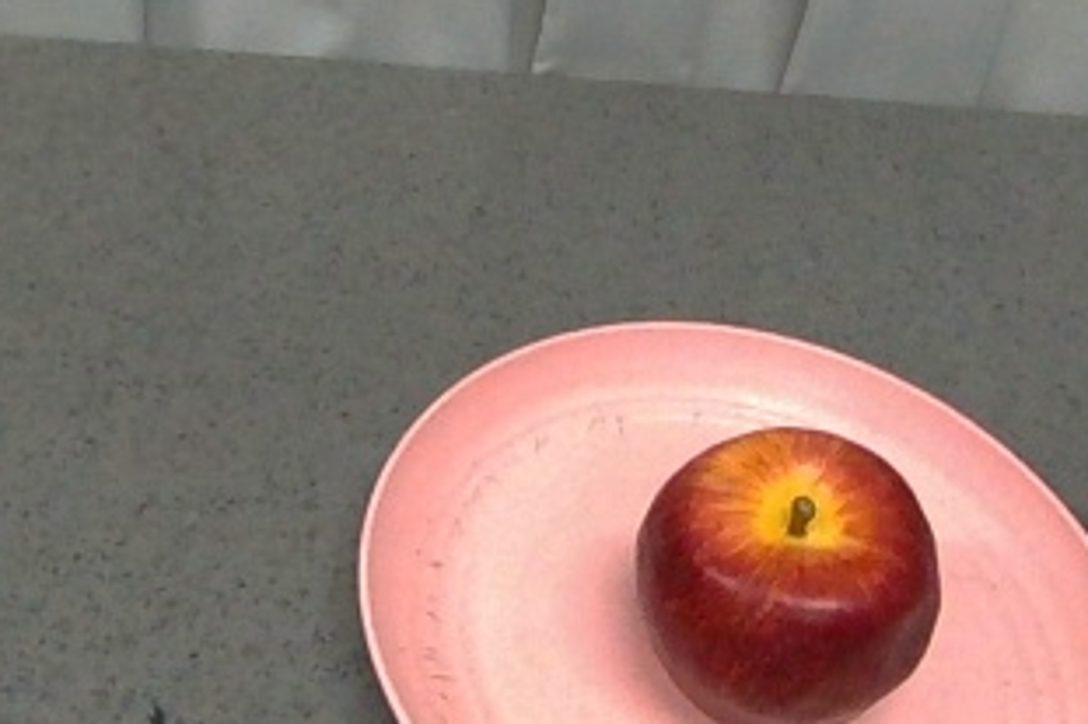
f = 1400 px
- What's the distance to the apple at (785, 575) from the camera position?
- 36 cm or so.
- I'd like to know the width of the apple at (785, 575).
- Just about 8 cm.
